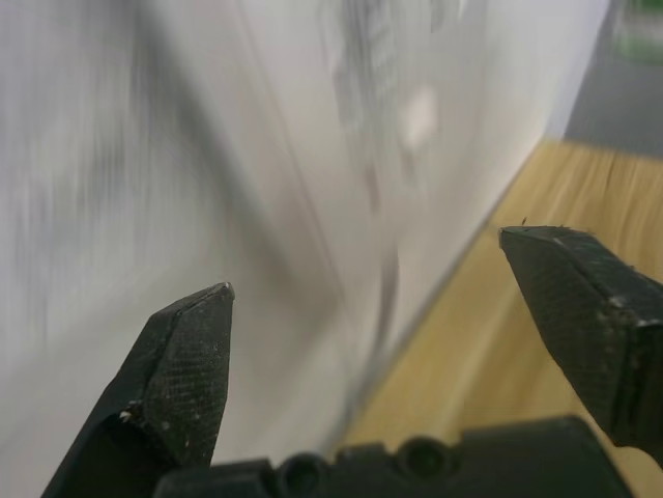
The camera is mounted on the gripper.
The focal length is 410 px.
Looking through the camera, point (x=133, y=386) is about 66 mm away.
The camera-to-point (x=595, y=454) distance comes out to 53 mm.
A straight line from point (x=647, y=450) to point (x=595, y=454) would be 23 mm long.
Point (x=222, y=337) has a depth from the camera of 99 mm.
